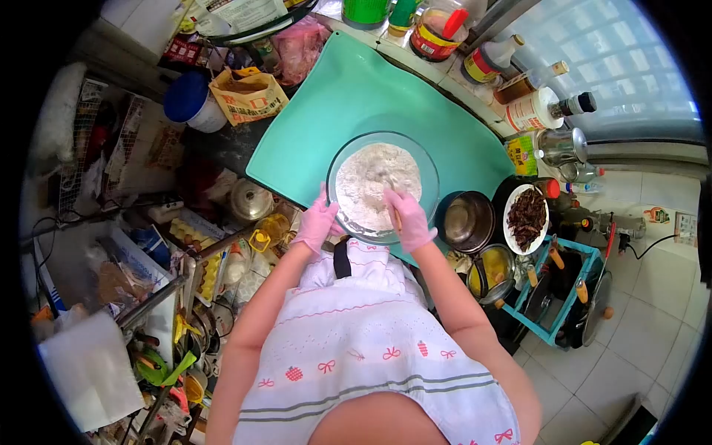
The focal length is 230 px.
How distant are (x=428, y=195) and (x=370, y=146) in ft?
0.647

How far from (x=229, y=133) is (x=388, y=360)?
68.8 centimetres

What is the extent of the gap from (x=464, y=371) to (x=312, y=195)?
519 mm

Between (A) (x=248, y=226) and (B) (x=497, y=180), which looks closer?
(B) (x=497, y=180)

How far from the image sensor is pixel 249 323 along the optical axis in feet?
1.012

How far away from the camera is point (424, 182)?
0.574 metres

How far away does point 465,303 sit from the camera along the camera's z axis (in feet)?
1.325

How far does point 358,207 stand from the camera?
58.6cm

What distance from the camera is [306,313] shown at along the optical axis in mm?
291

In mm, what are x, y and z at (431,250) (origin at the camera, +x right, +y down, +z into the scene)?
(129, 40, 459)

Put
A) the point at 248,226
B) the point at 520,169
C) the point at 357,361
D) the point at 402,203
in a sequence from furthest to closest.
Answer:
the point at 248,226 > the point at 520,169 > the point at 402,203 > the point at 357,361

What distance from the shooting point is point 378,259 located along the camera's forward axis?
47.6cm

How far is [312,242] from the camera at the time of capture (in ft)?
1.362

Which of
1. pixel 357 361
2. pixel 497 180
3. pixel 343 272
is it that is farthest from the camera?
pixel 497 180

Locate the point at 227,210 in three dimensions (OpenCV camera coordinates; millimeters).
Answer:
(-730, -107, 1015)

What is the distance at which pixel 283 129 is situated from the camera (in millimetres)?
533

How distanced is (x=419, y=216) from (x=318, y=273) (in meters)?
0.230

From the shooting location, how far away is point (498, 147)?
598mm

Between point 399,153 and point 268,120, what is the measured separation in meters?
0.372

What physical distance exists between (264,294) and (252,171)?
36.8 centimetres

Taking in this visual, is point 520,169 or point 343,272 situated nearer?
point 343,272

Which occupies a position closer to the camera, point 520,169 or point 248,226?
point 520,169

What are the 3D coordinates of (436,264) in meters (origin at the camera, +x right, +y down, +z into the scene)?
(0.138, 0.068, 0.449)
